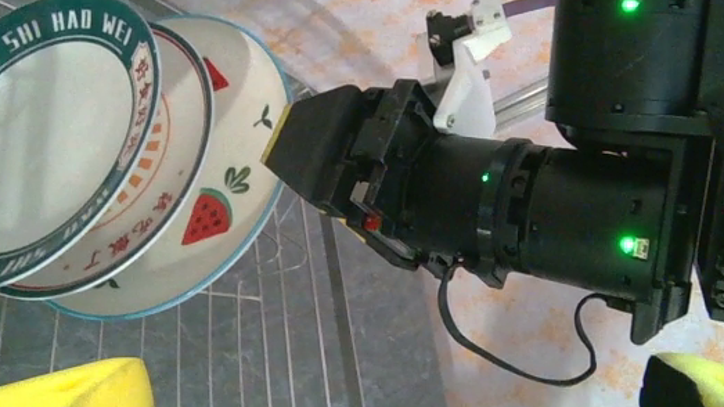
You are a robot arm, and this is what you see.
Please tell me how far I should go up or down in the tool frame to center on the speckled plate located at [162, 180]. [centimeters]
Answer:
5.7 centimeters down.
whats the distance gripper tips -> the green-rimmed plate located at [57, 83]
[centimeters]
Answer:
31.1 centimeters.
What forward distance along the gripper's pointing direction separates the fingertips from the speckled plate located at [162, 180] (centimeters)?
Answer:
19.8 centimeters.
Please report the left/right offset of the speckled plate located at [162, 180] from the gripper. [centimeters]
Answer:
12.8 centimeters to the left.
